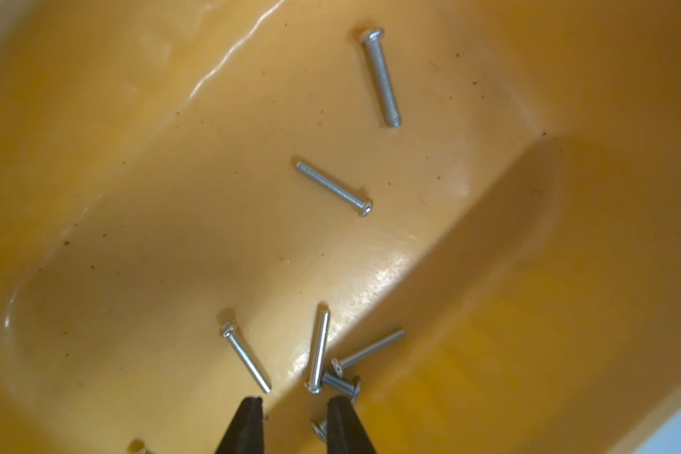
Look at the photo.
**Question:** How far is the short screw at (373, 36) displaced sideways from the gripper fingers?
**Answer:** 27 millimetres right.

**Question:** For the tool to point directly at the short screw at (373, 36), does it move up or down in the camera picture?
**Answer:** Up.

